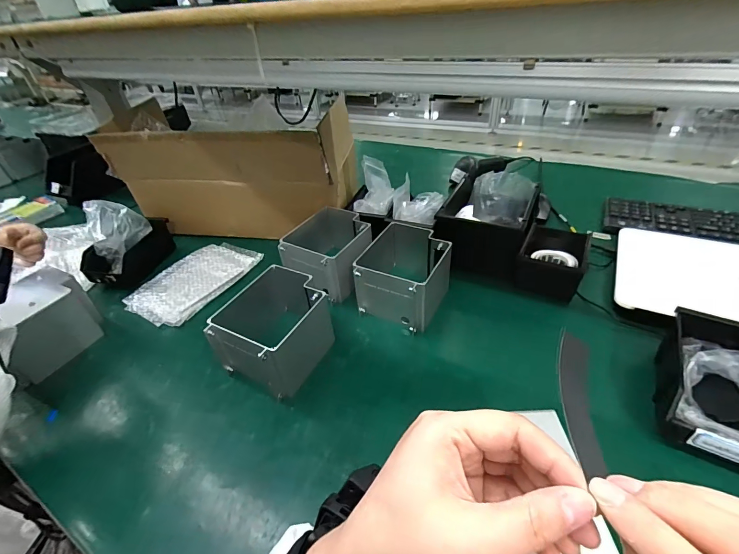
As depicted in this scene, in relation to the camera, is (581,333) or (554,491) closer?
(554,491)

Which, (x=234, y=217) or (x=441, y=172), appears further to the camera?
(x=441, y=172)

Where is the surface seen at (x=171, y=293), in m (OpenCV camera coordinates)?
(-0.395, 0.033, 0.705)

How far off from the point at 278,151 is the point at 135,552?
618 millimetres

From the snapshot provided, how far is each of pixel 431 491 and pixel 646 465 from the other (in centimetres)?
39.3

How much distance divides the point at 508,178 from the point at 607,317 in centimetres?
30.4

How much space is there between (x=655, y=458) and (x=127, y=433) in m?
0.680

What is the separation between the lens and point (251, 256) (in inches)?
30.55

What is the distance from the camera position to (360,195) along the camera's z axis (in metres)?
0.857

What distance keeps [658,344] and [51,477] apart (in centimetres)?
85.6

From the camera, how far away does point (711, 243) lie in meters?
0.654

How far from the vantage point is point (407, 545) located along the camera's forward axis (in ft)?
0.510

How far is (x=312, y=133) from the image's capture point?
0.669 metres

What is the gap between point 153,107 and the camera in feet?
2.797

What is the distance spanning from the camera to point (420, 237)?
2.427ft

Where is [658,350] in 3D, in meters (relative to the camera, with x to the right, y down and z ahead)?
(0.411, 0.104, 0.512)

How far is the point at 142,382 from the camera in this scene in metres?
0.560

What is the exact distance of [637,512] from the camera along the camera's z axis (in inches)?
5.68

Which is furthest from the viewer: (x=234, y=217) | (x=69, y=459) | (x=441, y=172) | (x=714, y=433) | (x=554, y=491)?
(x=441, y=172)

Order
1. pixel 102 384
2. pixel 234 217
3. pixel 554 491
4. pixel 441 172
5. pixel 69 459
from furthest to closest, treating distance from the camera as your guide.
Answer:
pixel 441 172 > pixel 234 217 > pixel 102 384 > pixel 69 459 > pixel 554 491

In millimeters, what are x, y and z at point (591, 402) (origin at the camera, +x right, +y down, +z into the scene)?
(292, 165, 473)

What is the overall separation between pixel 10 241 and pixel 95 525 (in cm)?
45.6
